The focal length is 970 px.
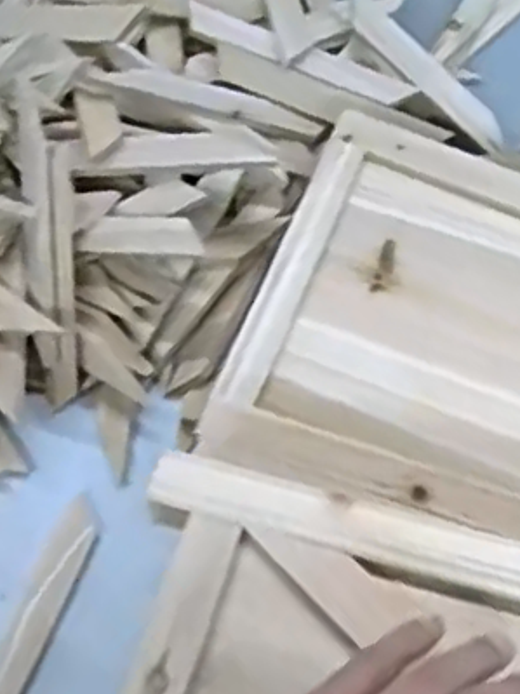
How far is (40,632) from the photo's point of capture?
27.79 inches

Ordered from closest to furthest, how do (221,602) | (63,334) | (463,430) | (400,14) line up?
(221,602) < (463,430) < (63,334) < (400,14)

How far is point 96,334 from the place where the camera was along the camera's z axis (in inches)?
28.41

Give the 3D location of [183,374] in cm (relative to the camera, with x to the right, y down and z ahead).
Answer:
(-5.7, 2.0, 74.3)

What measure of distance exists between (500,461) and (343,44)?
369 millimetres

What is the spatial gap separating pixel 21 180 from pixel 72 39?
0.13m

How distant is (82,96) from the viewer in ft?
2.28

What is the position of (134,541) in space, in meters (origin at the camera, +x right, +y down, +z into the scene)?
(-0.088, 0.136, 0.721)

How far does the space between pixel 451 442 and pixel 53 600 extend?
300 millimetres

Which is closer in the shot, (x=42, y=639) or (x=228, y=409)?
(x=228, y=409)

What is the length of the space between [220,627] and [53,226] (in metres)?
0.32

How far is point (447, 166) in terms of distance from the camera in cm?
68.1

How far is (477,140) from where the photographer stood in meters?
0.76

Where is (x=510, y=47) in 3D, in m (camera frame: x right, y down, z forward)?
(0.214, -0.255, 0.800)

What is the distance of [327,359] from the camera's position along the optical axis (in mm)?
636

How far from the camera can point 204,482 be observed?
0.52 m

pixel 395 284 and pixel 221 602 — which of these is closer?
pixel 221 602

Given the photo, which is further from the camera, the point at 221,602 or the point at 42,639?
the point at 42,639

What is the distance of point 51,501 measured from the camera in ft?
2.39

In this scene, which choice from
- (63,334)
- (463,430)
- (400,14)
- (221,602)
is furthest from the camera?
(400,14)

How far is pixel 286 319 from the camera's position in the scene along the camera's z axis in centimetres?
65.5

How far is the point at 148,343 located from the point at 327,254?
16.1 centimetres

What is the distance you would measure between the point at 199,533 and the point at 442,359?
226mm
